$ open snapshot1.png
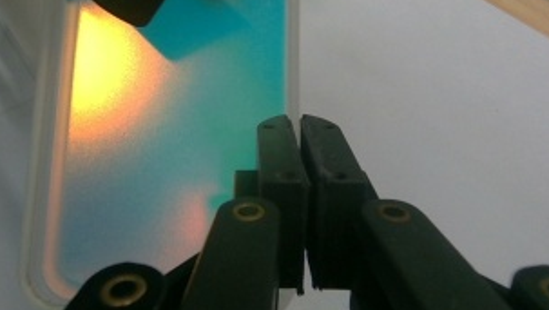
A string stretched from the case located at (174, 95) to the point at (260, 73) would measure 1.0 inches.
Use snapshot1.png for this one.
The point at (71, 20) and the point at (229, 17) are 1.8 inches apart.
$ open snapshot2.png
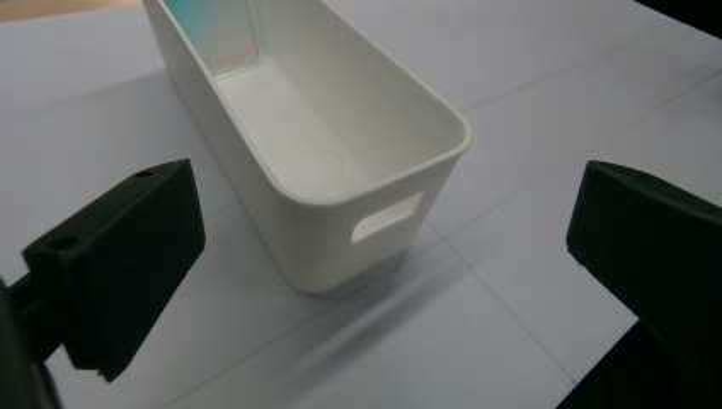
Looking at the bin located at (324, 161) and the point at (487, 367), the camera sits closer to the point at (487, 367).
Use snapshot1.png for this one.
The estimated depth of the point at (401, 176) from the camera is 10.7 inches.
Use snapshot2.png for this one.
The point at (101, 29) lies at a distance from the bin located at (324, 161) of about 10.6 inches.
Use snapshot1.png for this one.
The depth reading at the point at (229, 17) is 4.4 inches.
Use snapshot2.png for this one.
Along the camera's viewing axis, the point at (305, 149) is 11.1 inches out.
